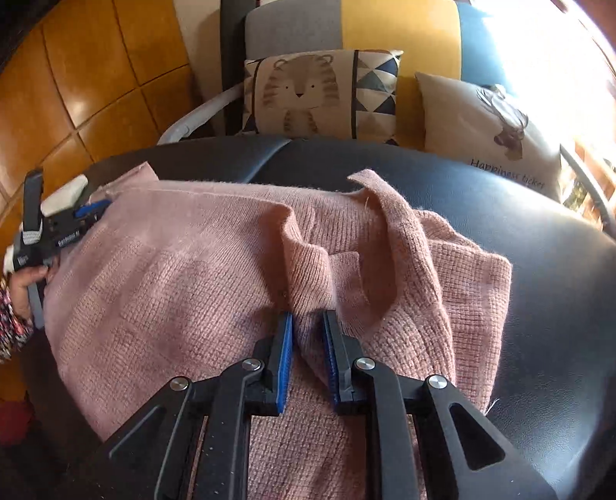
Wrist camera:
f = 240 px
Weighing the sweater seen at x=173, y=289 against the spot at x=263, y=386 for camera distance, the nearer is the spot at x=263, y=386.
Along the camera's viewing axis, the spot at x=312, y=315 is 11.2 cm out.
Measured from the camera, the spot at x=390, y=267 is 12.9 cm away.
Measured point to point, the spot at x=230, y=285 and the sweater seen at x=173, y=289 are 3.6 cm apart.
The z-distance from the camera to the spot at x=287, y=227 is 13.7 cm.
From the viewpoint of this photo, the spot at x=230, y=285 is 12.5 cm away.
